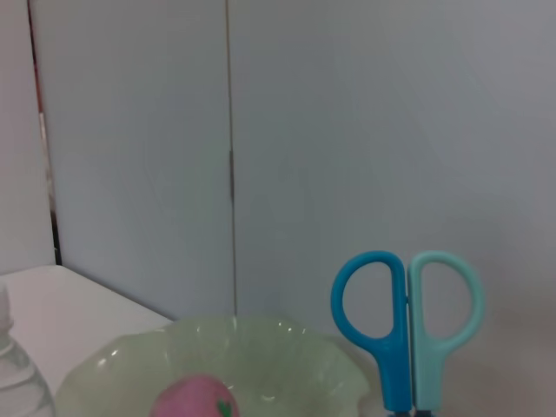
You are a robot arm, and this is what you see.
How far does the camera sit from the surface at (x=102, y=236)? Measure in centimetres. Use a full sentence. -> Looking through the camera, the surface at (x=102, y=236) is about 69.8 cm away.
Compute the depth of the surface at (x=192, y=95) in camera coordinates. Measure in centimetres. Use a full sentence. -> The depth of the surface at (x=192, y=95) is 50.7 cm.
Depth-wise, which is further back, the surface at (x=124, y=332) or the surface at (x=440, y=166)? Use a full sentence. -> Of the two, the surface at (x=124, y=332) and the surface at (x=440, y=166), the farther is the surface at (x=124, y=332).
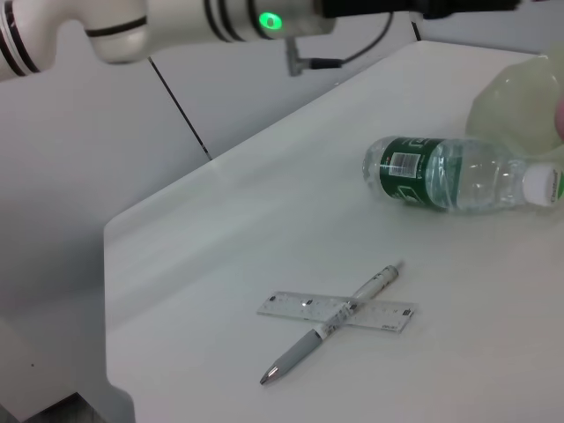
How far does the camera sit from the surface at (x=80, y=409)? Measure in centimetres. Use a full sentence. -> Looking through the camera, the surface at (x=80, y=409) is about 170.0 cm away.
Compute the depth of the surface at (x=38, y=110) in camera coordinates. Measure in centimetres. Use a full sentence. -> The depth of the surface at (x=38, y=110) is 78.4 cm.
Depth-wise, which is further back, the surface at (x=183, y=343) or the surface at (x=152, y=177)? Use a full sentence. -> Of the two, the surface at (x=183, y=343) and the surface at (x=152, y=177), the farther is the surface at (x=152, y=177).
